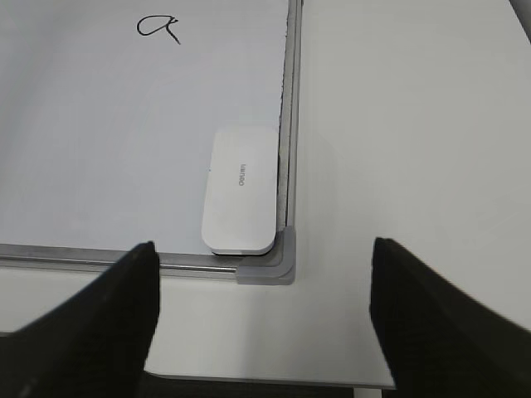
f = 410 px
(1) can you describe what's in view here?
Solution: a whiteboard with a grey metal frame lies on a pale table, with one of its corners in view. a white rounded block that looks like a board eraser rests on it near that corner, and there's a loopy black mark drawn further up. two dark, blurry gripper fingers poke in from the bottom.
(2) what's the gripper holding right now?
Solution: nothing, its two fingers are apart and empty.
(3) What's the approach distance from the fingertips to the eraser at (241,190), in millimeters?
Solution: 230
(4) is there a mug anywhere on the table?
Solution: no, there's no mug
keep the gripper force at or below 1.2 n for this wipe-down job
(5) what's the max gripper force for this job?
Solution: 1.2 n
